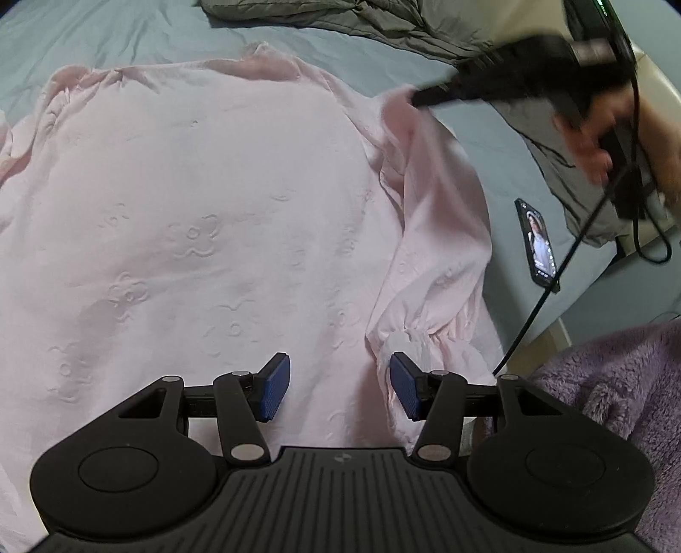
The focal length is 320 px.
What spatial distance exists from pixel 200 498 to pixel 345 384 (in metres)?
0.179

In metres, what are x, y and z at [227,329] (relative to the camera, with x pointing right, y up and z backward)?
(-0.074, -0.034, -0.196)

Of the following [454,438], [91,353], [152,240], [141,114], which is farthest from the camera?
[141,114]

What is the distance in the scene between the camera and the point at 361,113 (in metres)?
0.353

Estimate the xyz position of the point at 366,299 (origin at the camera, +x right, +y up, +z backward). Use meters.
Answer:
(0.021, -0.018, -0.247)

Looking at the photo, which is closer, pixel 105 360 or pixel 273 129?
pixel 105 360

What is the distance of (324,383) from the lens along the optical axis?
0.208 meters

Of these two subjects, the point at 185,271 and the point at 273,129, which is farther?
the point at 273,129

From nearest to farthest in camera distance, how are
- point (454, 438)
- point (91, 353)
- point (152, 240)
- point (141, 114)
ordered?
point (454, 438), point (91, 353), point (152, 240), point (141, 114)

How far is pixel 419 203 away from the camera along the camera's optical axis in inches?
10.56

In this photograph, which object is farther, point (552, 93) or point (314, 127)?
point (314, 127)

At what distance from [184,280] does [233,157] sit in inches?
4.91

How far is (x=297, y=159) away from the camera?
28.4 cm

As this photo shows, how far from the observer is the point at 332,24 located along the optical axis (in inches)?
21.03

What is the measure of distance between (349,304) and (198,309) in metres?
0.109

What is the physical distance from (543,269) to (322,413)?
39.0 centimetres

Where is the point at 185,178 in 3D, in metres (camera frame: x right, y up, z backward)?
(-0.126, 0.081, -0.230)

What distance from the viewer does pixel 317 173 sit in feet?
0.935

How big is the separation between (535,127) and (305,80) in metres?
0.642

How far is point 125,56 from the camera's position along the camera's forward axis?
0.958ft

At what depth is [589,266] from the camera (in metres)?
0.553

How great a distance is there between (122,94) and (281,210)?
0.244 meters

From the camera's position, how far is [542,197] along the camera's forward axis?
54.3 cm
